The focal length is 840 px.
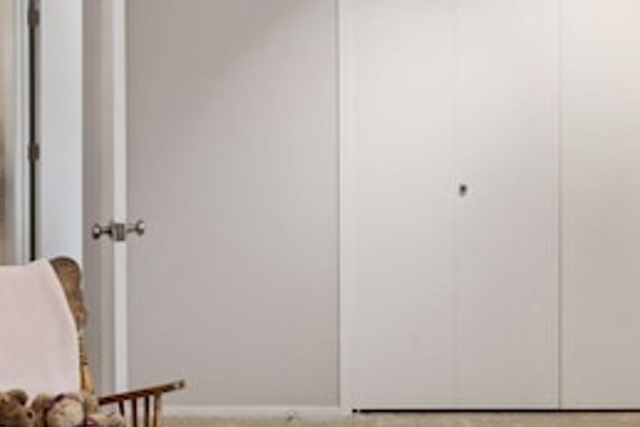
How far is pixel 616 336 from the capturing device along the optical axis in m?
3.50

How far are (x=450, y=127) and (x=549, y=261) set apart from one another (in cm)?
71

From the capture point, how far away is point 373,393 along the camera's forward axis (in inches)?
148

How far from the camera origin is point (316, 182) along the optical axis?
3699 mm

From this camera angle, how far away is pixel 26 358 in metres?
2.50

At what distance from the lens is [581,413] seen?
3569 mm

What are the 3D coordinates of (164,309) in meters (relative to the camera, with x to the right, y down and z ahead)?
(-0.63, 0.39, 3.92)

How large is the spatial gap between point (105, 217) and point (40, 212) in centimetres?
191

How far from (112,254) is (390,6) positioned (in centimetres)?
150

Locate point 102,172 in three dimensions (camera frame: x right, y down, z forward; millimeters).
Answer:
(-661, -141, 2861)

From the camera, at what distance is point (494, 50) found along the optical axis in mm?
3456

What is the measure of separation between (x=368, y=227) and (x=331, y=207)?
0.18 meters

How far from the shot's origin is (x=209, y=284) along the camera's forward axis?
12.7 ft

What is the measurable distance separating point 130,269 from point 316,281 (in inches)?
31.1

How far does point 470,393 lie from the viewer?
3664 mm

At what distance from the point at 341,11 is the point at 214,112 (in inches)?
27.4

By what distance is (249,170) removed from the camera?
376cm

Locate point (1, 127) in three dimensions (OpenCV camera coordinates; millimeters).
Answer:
(-1500, -439, 4476)
